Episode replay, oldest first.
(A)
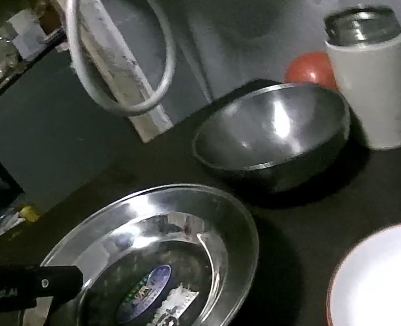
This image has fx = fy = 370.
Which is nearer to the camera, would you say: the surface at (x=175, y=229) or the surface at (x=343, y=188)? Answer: the surface at (x=175, y=229)
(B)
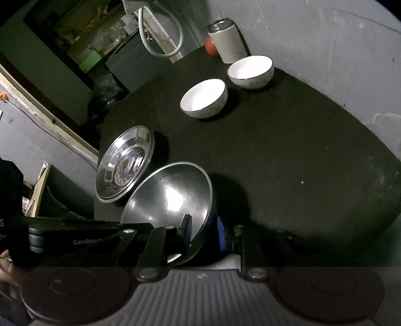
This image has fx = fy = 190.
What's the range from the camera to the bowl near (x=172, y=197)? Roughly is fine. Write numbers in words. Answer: twenty-one centimetres
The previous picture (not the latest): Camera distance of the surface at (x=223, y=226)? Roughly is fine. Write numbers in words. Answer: twenty centimetres
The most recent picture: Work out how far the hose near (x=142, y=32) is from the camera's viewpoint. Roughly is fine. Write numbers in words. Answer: fifty-two centimetres
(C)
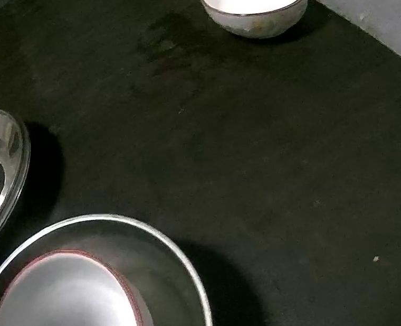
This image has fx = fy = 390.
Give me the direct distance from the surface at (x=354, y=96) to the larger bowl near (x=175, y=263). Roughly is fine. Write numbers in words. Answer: seventeen centimetres
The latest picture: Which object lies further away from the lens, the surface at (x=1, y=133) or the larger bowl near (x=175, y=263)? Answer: the surface at (x=1, y=133)
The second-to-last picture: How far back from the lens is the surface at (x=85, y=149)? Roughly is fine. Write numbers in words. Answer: ninety-three centimetres
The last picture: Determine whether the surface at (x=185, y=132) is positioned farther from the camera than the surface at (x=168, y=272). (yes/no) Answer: yes
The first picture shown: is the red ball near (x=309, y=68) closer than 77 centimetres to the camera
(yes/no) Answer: yes
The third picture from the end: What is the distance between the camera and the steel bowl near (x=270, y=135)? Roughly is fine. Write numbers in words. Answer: thirty-one centimetres
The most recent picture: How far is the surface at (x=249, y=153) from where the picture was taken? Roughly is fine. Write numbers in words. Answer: twenty-four centimetres
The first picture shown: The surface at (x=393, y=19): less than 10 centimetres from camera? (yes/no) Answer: no
